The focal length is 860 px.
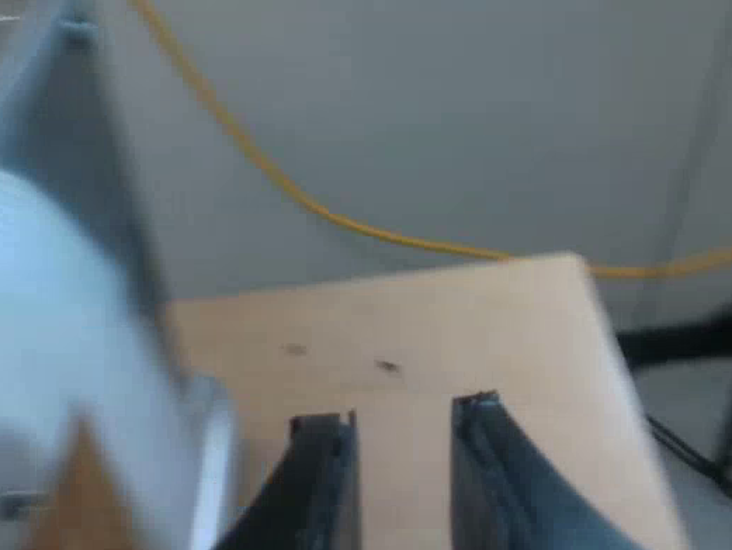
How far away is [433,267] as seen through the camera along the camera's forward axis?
4.469ft

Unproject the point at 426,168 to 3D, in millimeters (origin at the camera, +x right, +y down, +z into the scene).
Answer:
(88, -155, 1241)

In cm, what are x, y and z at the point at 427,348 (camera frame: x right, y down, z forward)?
(4.5, 5.4, 62.8)

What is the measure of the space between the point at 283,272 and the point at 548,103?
47.5 cm

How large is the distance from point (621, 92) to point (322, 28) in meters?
0.422

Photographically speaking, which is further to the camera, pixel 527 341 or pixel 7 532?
pixel 527 341

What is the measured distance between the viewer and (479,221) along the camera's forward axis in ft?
4.322

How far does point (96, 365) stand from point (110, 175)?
0.256 feet

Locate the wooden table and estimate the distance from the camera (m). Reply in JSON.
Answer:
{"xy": [486, 329], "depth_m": 0.638}

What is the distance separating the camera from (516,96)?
3.847 feet

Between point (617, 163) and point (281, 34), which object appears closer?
point (281, 34)

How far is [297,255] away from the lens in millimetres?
1324

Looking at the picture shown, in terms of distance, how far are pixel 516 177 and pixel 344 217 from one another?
0.857 ft

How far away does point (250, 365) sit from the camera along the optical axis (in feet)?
2.075

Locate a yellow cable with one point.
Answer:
(350,222)

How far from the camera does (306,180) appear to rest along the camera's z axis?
123.8 centimetres

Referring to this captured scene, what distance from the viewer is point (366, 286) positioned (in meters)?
0.689

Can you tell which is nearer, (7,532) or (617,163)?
(7,532)

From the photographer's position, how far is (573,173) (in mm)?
1269
